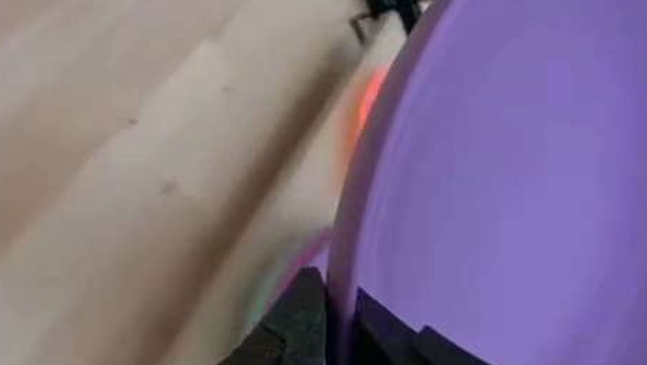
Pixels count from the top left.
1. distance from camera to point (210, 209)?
0.329 m.
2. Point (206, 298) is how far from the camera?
0.276 m.
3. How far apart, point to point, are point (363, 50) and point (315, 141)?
0.114 m.
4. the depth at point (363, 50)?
0.420 m.
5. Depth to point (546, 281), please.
0.171 m.
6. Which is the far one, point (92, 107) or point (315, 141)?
Point (315, 141).
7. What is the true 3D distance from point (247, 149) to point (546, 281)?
0.241 m.
